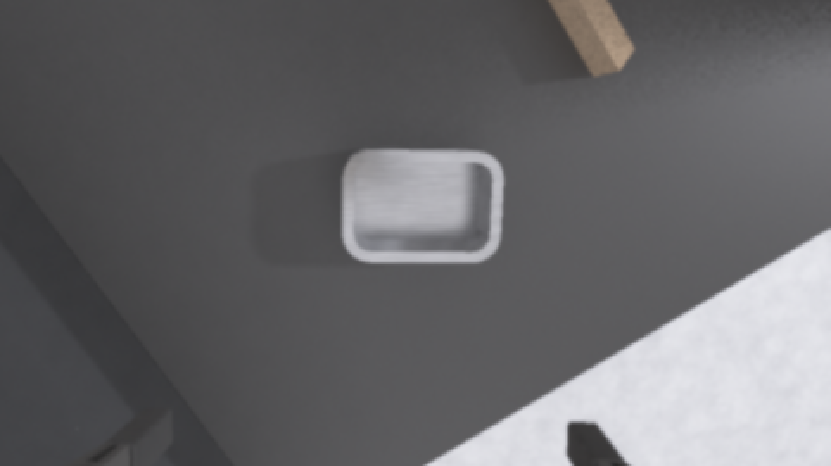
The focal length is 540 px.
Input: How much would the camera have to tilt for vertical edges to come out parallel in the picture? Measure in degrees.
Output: 77
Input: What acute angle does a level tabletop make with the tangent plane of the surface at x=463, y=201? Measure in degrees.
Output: 0
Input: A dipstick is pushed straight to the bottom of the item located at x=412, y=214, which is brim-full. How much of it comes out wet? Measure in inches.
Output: 1.7
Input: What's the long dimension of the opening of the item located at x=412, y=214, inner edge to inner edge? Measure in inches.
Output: 3.8
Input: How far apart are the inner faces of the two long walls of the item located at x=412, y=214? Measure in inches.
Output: 2.5
